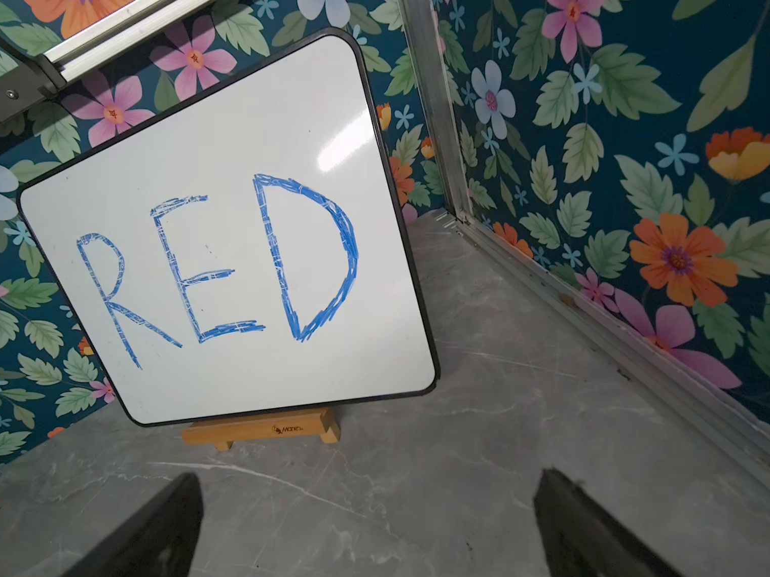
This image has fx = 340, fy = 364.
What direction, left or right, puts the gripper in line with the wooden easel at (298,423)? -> left
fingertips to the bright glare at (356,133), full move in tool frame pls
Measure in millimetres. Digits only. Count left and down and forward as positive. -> [5, -75, 232]
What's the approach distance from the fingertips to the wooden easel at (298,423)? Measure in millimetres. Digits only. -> 199
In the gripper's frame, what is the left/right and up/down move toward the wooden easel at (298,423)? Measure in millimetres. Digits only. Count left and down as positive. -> [64, 180]
